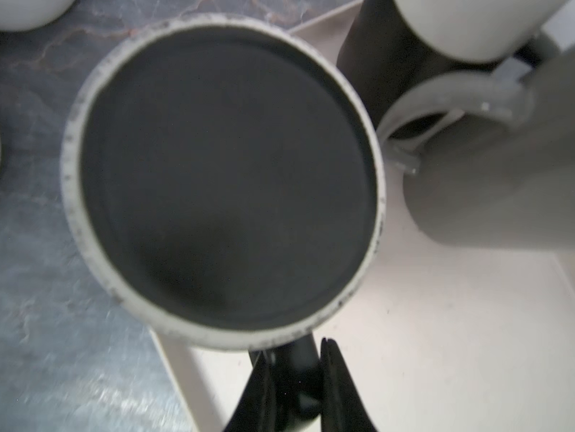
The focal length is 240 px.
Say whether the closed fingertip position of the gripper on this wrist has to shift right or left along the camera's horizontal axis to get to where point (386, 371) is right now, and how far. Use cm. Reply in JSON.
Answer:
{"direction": "right", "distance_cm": 6.3}

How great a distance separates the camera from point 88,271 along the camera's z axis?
0.16 metres

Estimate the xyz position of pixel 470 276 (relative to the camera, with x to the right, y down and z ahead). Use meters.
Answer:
(0.130, 0.040, 0.165)

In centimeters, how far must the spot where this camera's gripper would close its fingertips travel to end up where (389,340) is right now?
9.7

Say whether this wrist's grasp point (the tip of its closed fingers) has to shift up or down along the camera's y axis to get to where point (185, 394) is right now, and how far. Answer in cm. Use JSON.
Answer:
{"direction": "down", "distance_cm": 4.8}

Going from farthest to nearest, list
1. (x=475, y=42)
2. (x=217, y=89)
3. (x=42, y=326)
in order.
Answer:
1. (x=42, y=326)
2. (x=475, y=42)
3. (x=217, y=89)

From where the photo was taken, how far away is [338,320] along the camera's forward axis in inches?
6.31

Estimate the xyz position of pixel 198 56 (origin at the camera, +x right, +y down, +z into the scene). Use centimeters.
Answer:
(-2.2, -3.7, 6.1)

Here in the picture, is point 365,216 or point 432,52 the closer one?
point 365,216

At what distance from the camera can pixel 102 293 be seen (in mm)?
159

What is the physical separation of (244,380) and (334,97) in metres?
0.16

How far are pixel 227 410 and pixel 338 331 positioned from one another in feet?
0.27

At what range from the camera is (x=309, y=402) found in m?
0.06

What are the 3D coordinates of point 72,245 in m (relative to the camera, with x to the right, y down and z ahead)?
(-0.138, 0.018, 0.161)

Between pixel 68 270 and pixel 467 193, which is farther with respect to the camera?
pixel 68 270

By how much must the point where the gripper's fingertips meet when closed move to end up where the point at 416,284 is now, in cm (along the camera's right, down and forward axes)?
(8.7, -0.5, 6.9)

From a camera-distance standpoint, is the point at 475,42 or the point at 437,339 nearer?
the point at 475,42

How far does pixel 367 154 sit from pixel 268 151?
29 millimetres

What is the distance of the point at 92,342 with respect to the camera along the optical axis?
15.7cm

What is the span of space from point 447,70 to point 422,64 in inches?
0.44

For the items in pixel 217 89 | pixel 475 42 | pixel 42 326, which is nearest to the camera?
pixel 217 89

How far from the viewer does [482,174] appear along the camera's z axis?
0.331 feet

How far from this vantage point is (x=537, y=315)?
0.16 meters

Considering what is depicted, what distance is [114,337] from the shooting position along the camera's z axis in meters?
0.16

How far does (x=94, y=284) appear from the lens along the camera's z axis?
6.29 inches
